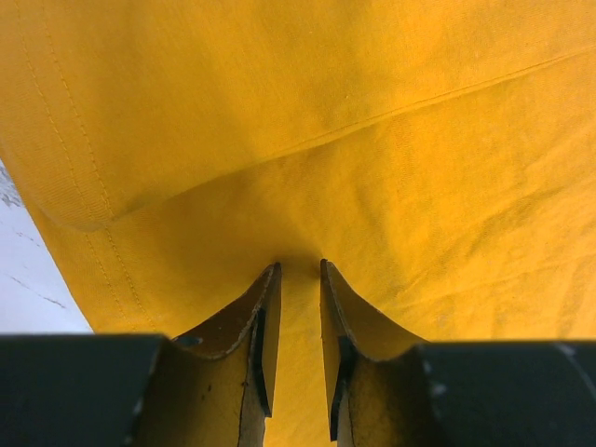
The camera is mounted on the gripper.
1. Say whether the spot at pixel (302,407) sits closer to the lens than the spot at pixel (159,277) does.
no
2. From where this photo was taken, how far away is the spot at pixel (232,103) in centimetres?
about 12.4 cm
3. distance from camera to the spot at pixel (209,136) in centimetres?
about 12.6 cm
